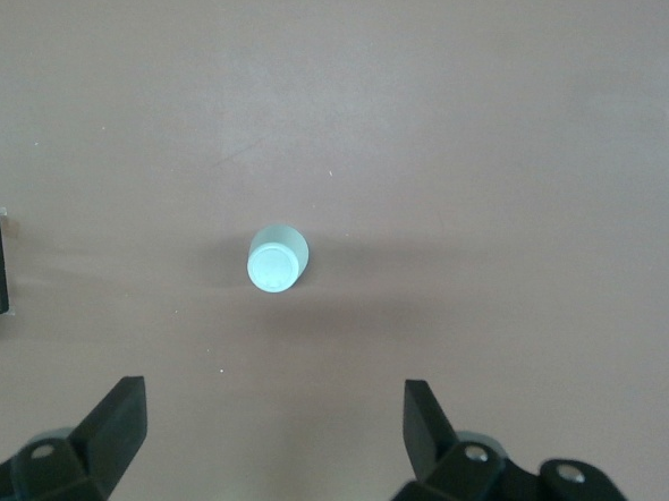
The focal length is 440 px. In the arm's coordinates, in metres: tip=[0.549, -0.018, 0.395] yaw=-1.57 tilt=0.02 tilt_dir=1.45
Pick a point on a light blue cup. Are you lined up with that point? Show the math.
Light blue cup: pixel (279, 248)
Where the gripper would land: (304, 244)
Gap right in the picture: about -0.025 m
Gap up in the picture: about 0.005 m
Picture right, in the arm's axes = (cos(yaw), sin(yaw)) = (cos(-1.57), sin(-1.57)) = (0.001, -1.000)
Picture up, in the arm's axes = (-sin(yaw), cos(yaw)) = (1.000, 0.001)
Move = gap right * picture right + gap up * picture up = -0.025 * (0.001, -1.000) + 0.005 * (1.000, 0.001) = (0.005, 0.025) m
New position = tip + move = (0.549, -0.018) + (0.005, 0.025) = (0.554, 0.007) m
Distance to move = sqrt(0.005^2 + 0.025^2) = 0.025 m
Lined up (within 0.02 m)? 0.025 >= 0.02, so no
